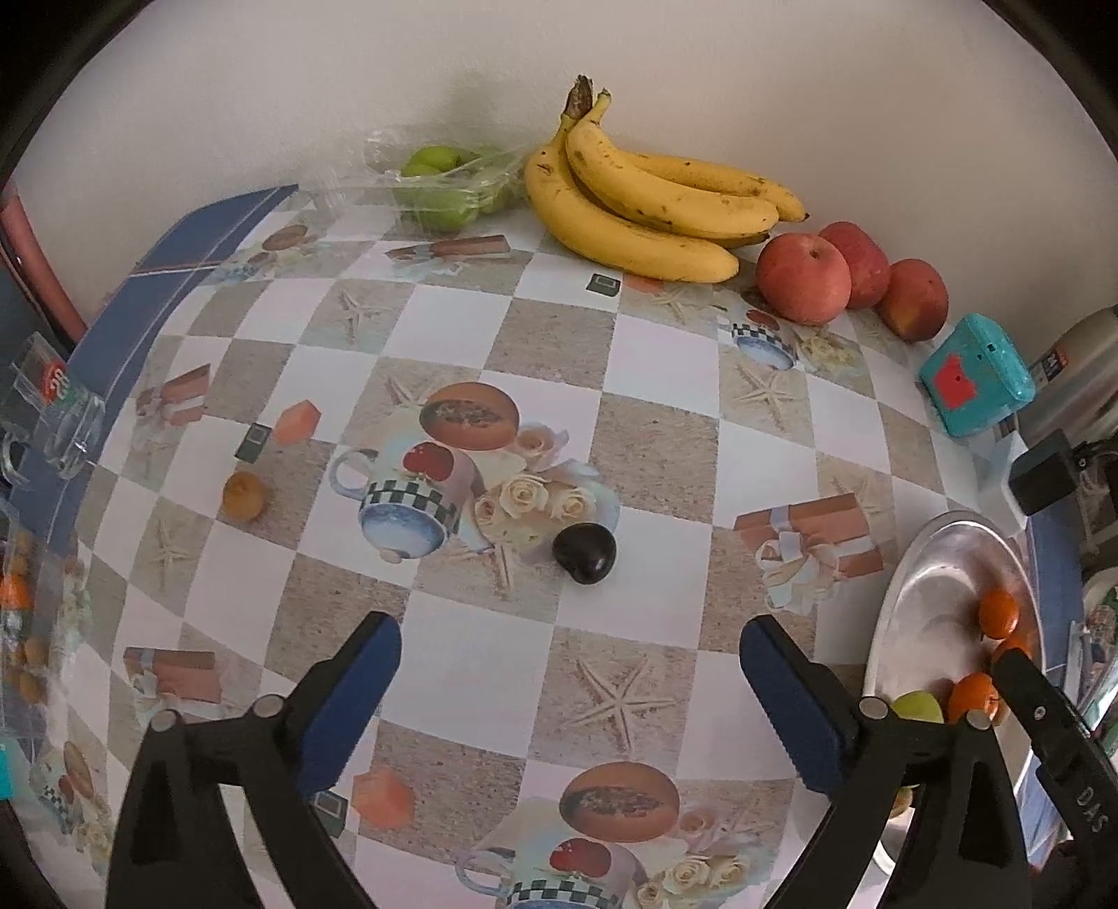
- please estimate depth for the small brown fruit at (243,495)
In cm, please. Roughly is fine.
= 17
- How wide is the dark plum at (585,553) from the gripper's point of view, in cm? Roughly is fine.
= 3
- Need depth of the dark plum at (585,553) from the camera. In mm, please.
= 177
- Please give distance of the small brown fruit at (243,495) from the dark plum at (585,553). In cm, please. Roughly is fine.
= 17
